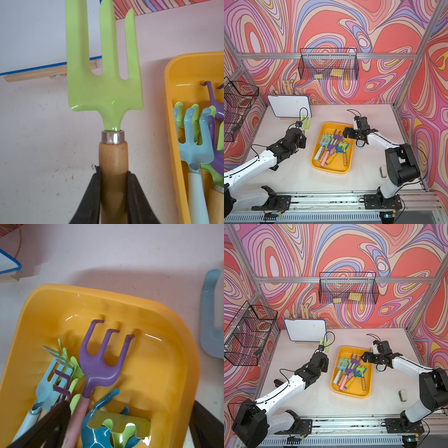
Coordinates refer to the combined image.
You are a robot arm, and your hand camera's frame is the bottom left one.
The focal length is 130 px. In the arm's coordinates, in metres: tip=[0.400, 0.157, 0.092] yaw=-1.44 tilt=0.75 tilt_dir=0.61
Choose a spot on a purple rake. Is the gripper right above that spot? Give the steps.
Purple rake: pixel (101, 364)
Where the gripper would land: (154, 388)
Error right in the picture ≈ -0.063 m
Error up in the picture ≈ 0.028 m
Picture right, in the arm's axes = (cos(yaw), sin(yaw)) = (cos(-1.44), sin(-1.44)) = (0.130, -0.991)
Picture up, in the arm's axes = (-sin(yaw), cos(yaw)) = (0.991, 0.130)
Move = error right × picture right + error up × picture up = -0.063 × (0.130, -0.991) + 0.028 × (0.991, 0.130) = (0.020, 0.066) m
New position = tip + move = (0.400, 0.157) + (0.020, 0.066) = (0.420, 0.223) m
Length of the move = √(0.020² + 0.066²) = 0.069 m
Lined up (within 0.02 m)? 0.069 ≥ 0.02, so no
